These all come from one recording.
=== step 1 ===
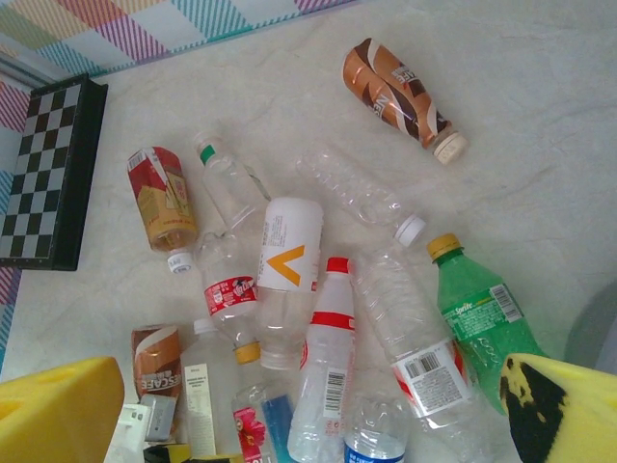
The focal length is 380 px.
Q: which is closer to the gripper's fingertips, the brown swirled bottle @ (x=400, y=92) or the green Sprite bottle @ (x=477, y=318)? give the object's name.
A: green Sprite bottle
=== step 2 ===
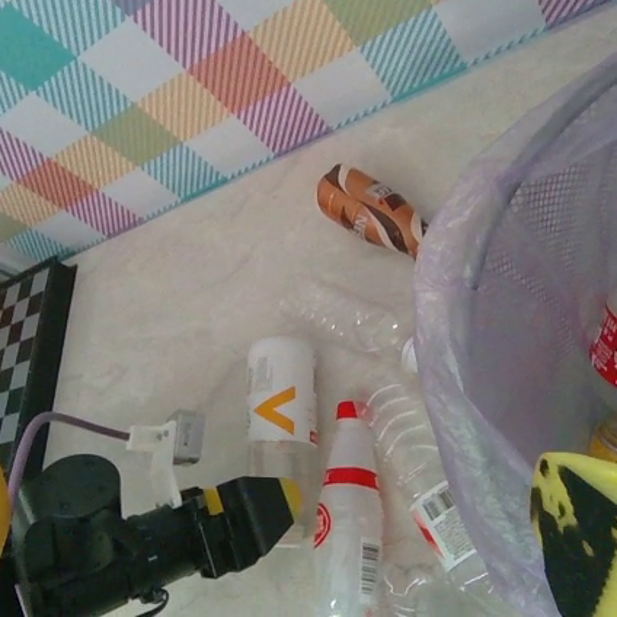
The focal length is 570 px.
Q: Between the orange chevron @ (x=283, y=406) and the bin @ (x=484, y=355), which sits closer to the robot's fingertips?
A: bin
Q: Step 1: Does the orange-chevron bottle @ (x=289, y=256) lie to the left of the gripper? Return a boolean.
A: true
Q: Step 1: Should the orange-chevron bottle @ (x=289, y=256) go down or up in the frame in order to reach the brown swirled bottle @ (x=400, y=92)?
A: up
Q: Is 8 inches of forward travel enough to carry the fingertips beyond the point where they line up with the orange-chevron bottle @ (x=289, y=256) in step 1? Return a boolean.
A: false
